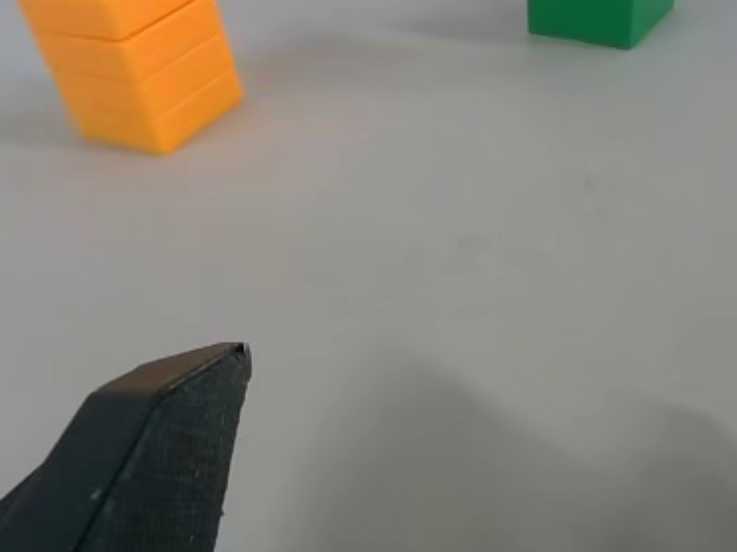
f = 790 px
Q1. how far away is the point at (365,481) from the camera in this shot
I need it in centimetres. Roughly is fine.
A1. Roughly 11 cm from the viewpoint.

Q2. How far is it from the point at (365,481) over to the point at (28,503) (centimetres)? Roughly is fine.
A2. About 6 cm.

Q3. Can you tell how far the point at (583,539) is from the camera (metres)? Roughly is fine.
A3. 0.10 m or so.

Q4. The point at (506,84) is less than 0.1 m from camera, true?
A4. no

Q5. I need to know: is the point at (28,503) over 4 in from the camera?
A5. no

